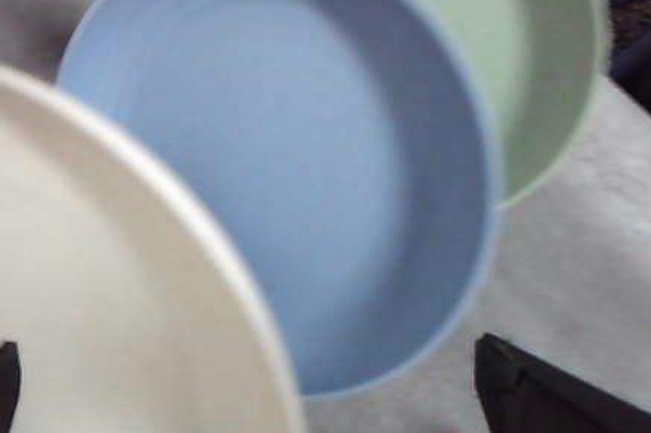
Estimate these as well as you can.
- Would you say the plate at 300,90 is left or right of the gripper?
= right
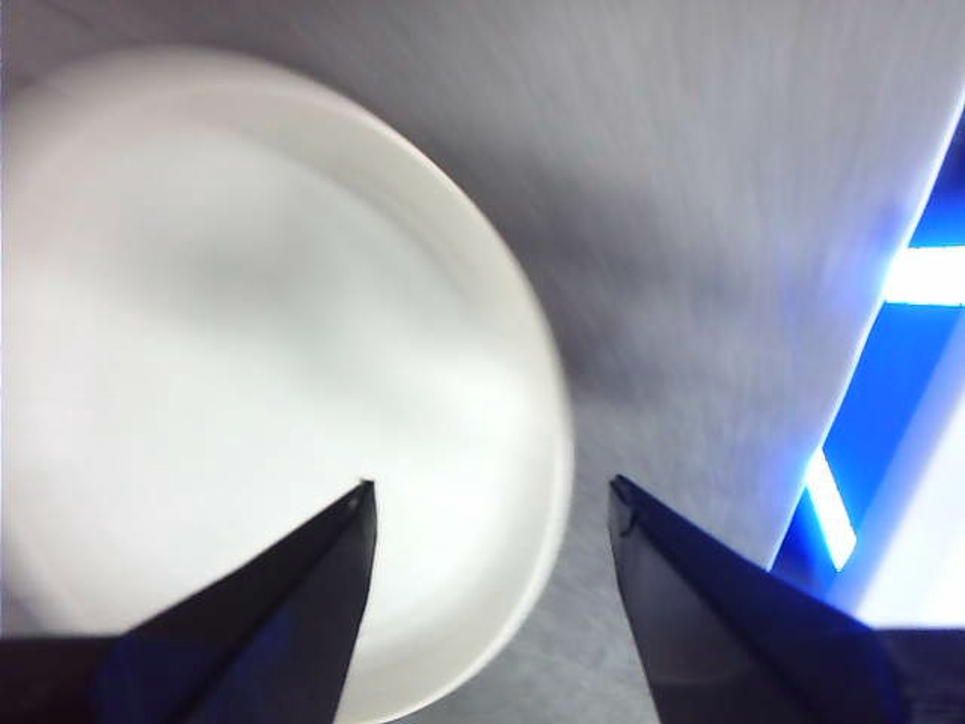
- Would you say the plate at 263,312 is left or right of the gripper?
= left
